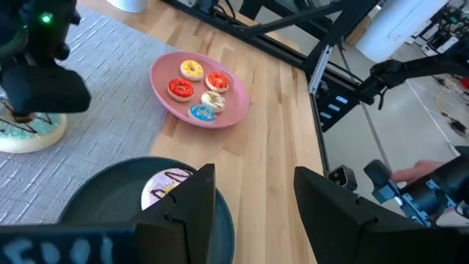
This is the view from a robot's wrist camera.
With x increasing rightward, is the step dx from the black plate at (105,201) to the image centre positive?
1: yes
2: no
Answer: 1: yes
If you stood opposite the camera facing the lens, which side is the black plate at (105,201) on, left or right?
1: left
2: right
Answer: 2: right
